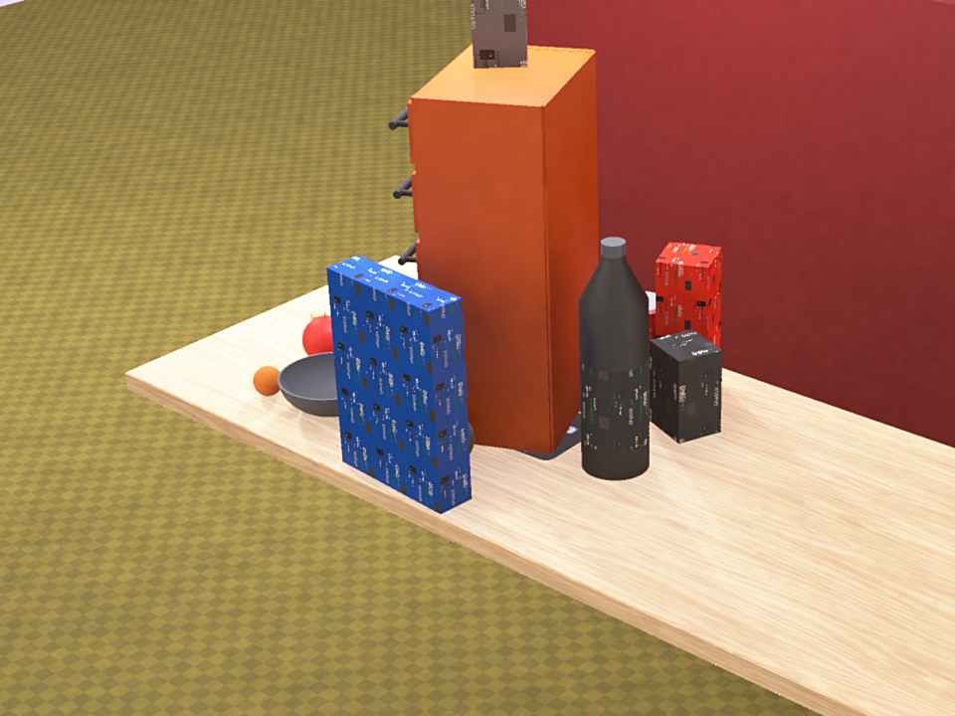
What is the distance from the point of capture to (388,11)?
270.79 inches

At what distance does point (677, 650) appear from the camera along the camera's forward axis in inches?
126.48

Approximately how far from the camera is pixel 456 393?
2296 mm

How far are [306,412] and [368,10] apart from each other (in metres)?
4.543

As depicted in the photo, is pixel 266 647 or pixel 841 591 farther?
pixel 266 647

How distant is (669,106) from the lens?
3012 mm

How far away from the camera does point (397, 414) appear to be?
2.342 metres

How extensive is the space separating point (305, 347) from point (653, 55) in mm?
757

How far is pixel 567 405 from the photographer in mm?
2511

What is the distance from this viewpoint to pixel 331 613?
132.26 inches

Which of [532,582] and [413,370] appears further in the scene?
[532,582]

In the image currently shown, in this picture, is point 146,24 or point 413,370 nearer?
point 413,370

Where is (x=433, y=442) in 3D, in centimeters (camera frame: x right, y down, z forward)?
(-5.4, 10.3, 230.3)

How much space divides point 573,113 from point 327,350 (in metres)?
0.550

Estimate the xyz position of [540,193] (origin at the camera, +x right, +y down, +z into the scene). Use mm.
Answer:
(77, -202, 2310)

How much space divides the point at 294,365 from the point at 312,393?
46 millimetres

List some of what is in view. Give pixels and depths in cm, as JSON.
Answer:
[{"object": "ball", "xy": [267, 380], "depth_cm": 263.0}, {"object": "bottle", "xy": [614, 369], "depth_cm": 233.2}]

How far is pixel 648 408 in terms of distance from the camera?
7.833ft
